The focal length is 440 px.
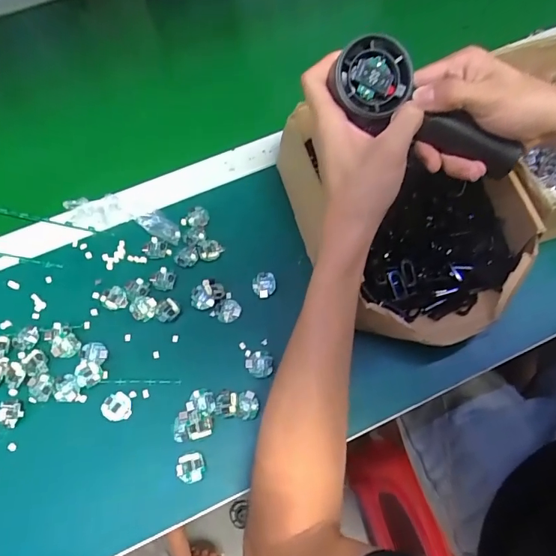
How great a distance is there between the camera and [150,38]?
0.88 meters

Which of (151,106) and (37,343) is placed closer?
(37,343)

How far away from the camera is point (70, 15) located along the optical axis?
2.314 ft

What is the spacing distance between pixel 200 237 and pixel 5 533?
30.2cm

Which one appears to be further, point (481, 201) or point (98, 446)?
point (481, 201)

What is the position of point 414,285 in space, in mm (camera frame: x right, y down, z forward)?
(127, 7, 403)

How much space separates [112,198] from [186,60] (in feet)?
2.34

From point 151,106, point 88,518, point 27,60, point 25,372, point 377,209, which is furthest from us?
point 151,106

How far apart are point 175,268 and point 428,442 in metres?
0.36

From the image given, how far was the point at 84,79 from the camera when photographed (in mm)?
918

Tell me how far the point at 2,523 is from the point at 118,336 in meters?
0.17

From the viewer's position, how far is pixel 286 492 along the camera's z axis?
29.6 cm

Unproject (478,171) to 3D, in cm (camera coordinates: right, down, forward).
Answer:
(15.6, -8.3, 34.0)

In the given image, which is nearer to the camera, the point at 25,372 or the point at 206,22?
the point at 25,372

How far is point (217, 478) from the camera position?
14.23 inches

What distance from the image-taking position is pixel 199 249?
0.45 meters

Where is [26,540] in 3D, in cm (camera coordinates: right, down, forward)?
(-20.2, 21.1, 34.9)

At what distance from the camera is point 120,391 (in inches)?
15.38

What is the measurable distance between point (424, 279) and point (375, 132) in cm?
16.2

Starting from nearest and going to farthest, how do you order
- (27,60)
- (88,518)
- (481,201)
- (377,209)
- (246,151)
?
1. (377,209)
2. (88,518)
3. (481,201)
4. (246,151)
5. (27,60)

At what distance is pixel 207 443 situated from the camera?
0.37 metres

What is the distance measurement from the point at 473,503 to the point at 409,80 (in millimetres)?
432

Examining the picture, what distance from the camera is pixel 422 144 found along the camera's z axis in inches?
13.32
